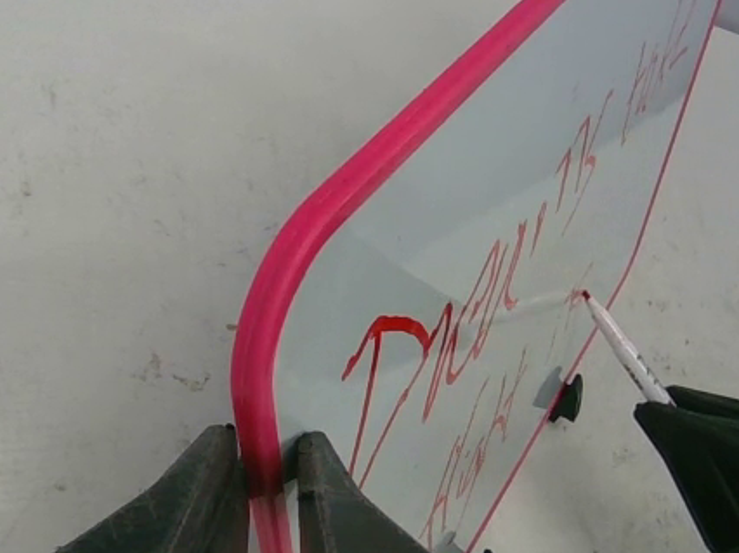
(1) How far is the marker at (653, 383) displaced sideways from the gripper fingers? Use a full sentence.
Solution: With respect to the gripper tips, the lateral displacement of the marker at (653, 383) is 18.8 centimeters right.
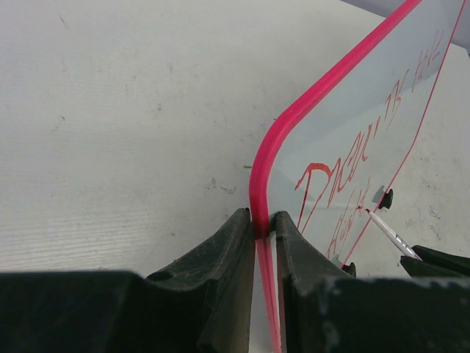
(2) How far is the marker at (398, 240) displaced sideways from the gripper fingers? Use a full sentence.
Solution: With respect to the gripper tips, the lateral displacement of the marker at (398, 240) is 14.1 centimeters right.
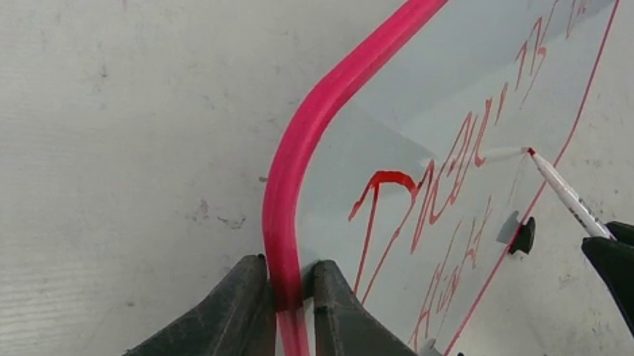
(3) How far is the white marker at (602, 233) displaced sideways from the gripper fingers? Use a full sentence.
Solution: With respect to the gripper tips, the lateral displacement of the white marker at (602, 233) is 17.6 centimeters right.
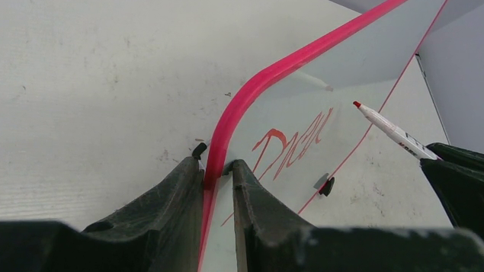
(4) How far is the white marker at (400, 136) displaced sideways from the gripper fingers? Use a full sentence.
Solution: With respect to the gripper tips, the lateral displacement of the white marker at (400, 136) is 13.1 centimeters right.
